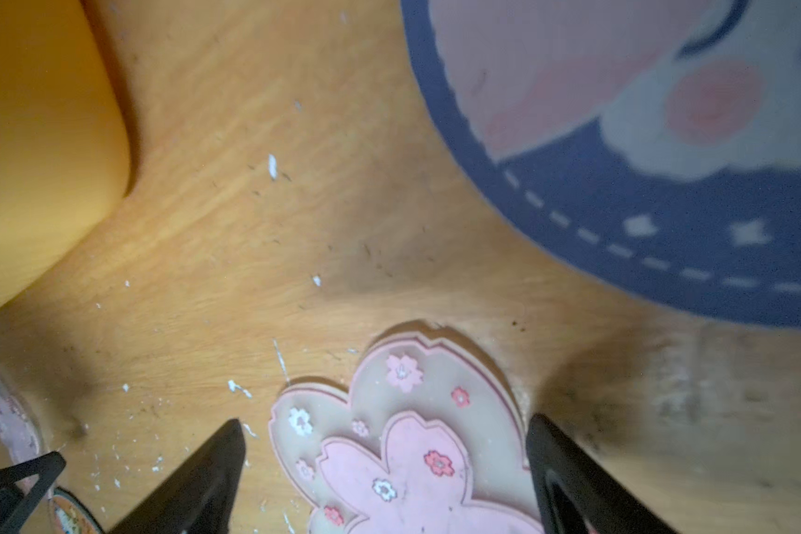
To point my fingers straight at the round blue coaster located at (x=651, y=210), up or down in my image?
Up
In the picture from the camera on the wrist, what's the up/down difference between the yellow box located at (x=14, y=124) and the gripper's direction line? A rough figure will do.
8 centimeters up
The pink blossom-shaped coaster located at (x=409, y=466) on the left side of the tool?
Nope
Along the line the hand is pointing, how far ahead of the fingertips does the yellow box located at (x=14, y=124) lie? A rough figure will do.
6 centimeters
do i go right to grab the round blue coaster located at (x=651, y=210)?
Yep
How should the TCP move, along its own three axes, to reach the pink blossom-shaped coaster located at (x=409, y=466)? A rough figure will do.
1 centimeter right, 4 centimeters down, 1 centimeter forward
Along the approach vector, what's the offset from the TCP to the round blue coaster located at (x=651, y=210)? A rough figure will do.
1 centimeter
